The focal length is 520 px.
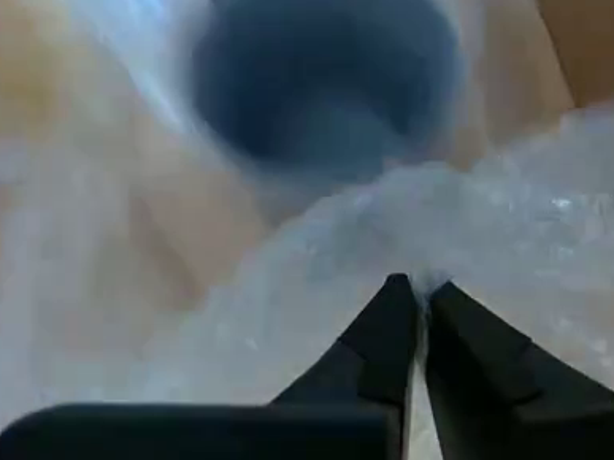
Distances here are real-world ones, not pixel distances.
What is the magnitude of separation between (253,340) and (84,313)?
0.077 metres

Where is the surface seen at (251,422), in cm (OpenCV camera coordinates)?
(-0.4, 1.3, 3.6)

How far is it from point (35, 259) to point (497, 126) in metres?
0.224

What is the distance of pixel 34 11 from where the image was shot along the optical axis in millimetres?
292

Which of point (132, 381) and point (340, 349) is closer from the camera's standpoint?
point (340, 349)

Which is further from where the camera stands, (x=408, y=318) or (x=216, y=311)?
(x=216, y=311)

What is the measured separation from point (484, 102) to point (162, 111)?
0.161 meters

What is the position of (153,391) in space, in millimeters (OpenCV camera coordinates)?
(-62, 66, 223)

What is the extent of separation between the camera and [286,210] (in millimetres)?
244

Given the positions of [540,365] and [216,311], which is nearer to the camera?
[540,365]

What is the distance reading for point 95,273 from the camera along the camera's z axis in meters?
0.244

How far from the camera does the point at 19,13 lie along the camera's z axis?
0.293 metres

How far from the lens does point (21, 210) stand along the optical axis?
0.844 ft

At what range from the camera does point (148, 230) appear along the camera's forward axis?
0.247 m

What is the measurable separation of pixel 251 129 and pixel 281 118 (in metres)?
0.016

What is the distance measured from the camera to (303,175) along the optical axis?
250mm

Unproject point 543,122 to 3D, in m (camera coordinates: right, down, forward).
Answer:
(0.119, -0.054, 0.243)

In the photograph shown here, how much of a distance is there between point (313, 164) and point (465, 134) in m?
0.077

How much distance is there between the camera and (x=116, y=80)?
27.3cm

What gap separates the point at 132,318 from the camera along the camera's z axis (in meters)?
0.237

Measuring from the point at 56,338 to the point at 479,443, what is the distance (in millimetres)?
216
